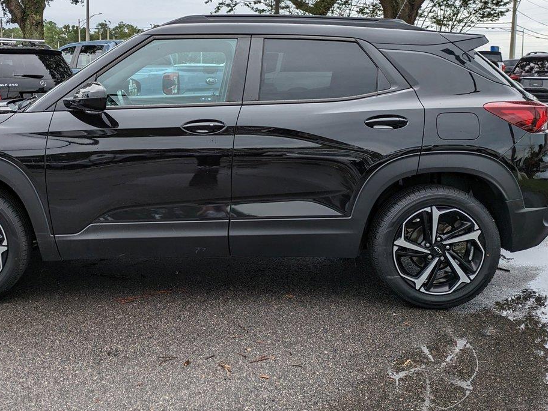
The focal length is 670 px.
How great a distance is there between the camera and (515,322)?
429cm

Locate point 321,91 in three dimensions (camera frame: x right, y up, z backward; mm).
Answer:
(296, 724, -4232)

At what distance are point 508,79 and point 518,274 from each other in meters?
1.57

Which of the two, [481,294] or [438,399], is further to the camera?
[481,294]

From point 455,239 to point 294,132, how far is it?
1221 millimetres

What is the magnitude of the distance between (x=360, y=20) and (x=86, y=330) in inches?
105

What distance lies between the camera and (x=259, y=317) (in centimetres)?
421

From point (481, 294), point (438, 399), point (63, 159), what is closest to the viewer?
point (438, 399)

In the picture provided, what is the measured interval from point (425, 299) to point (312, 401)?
4.74ft

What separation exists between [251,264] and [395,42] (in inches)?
79.5

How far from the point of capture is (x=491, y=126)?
4262 mm

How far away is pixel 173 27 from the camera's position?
4.22 metres

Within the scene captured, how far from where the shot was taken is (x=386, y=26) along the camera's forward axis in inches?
175

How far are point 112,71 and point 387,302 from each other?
2.34m

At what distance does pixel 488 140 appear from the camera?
4.25m

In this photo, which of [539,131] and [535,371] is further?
[539,131]

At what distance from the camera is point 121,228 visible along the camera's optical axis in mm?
4098

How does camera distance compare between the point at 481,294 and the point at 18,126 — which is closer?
the point at 18,126

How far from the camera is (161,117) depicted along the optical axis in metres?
4.04

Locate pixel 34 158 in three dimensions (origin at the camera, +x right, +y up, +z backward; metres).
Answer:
(-1.47, 0.29, -4.00)

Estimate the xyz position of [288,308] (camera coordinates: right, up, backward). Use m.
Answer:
(0.09, -0.65, -4.37)

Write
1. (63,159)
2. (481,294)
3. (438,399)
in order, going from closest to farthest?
(438,399) < (63,159) < (481,294)

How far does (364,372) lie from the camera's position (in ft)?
11.6
